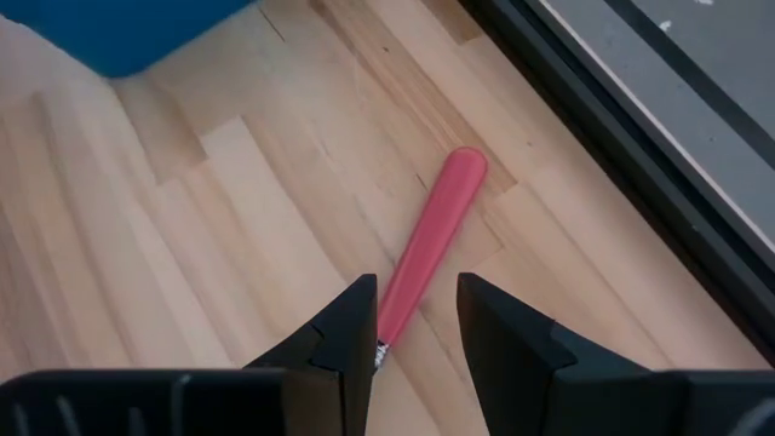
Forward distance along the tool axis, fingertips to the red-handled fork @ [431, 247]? Roughly 0.057 m.
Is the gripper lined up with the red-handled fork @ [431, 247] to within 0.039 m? yes
